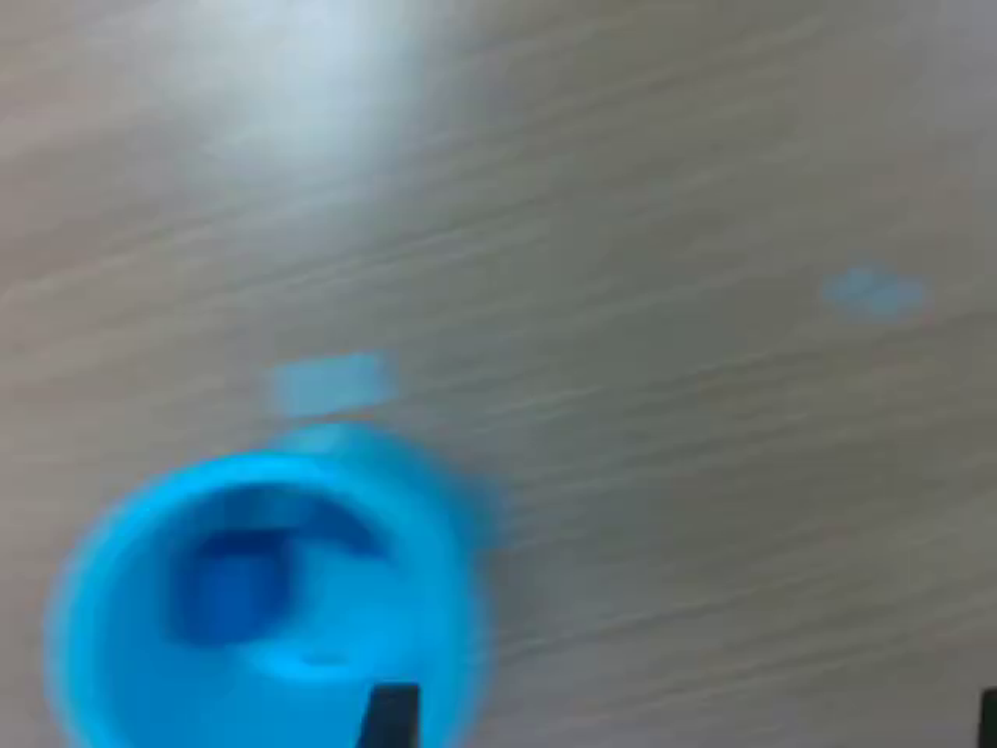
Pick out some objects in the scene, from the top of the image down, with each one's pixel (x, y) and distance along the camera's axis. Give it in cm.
light blue tape piece: [359, 381], 28.9 cm
blue plastic cup: [380, 544], 29.2 cm

